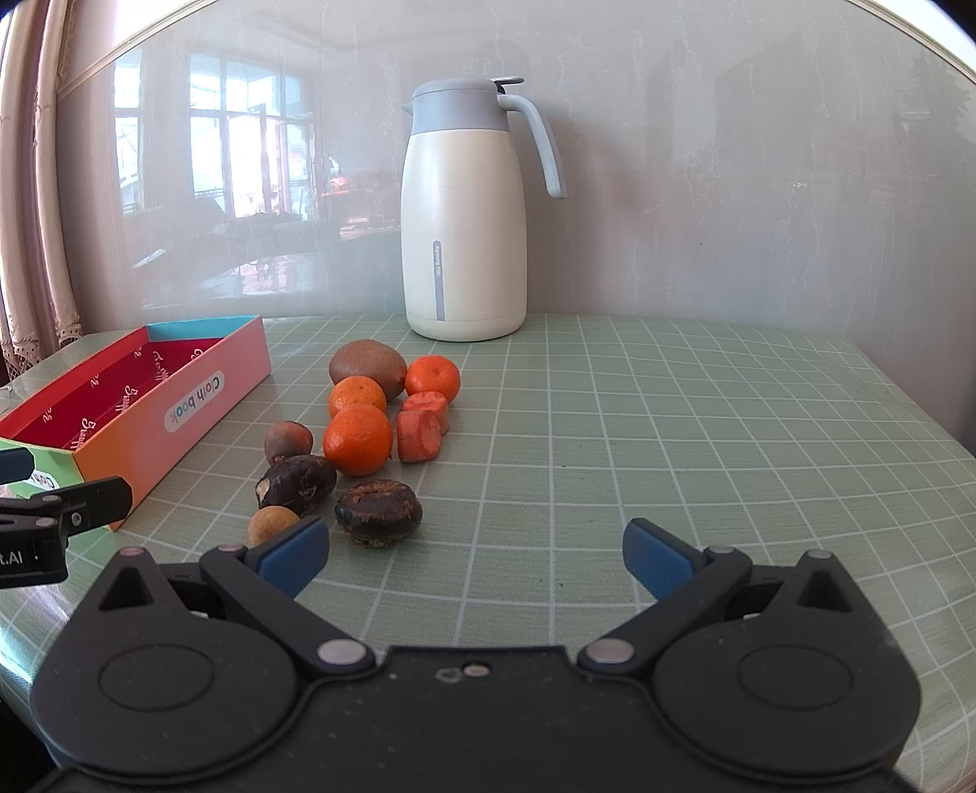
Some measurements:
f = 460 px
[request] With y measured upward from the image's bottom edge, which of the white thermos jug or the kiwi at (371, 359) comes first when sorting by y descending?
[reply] the white thermos jug
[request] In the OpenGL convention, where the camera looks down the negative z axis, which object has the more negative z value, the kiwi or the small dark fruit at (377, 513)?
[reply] the kiwi
